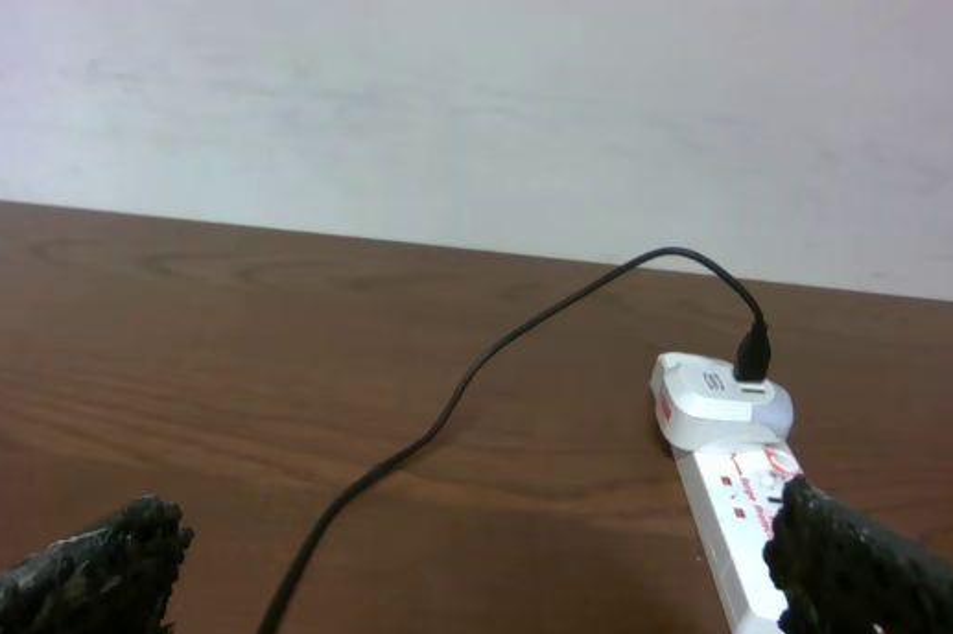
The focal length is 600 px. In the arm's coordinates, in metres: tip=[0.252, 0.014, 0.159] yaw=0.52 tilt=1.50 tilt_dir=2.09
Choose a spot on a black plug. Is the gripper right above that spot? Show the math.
Black plug: at (751, 367)
Where the gripper would land: below the picture
Gap right in the picture ≈ 0.168 m
Gap up in the picture ≈ 0.219 m
Picture right, in the arm's axes = (cos(yaw), sin(yaw)) = (cos(0.52), sin(0.52)) = (0.868, 0.497)
Picture up, in the arm's axes = (-sin(yaw), cos(yaw)) = (-0.497, 0.868)
Move = gap right · picture right + gap up · picture up = 0.168 · (0.868, 0.497) + 0.219 · (-0.497, 0.868) = (0.037, 0.274) m
New position = tip + move = (0.252, 0.014) + (0.037, 0.274) = (0.289, 0.288) m
Length of the move = √(0.037² + 0.274²) = 0.276 m
Lined up (within 0.02 m)? 0.276 ≥ 0.02, so no
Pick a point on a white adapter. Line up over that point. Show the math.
White adapter: at (727, 417)
Where the gripper would land: below the picture
Gap right in the picture ≈ 0.151 m
Gap up in the picture ≈ 0.197 m
Picture right, in the arm's axes = (cos(yaw), sin(yaw)) = (cos(0.52), sin(0.52)) = (0.868, 0.497)
Picture up, in the arm's axes = (-sin(yaw), cos(yaw)) = (-0.497, 0.868)
Move = gap right · picture right + gap up · picture up = 0.151 · (0.868, 0.497) + 0.197 · (-0.497, 0.868) = (0.033, 0.246) m
New position = tip + move = (0.252, 0.014) + (0.033, 0.246) = (0.285, 0.260) m
Length of the move = √(0.033² + 0.246²) = 0.248 m
Lined up before the move (within 0.02 m)? 0.248 ≥ 0.02, so no
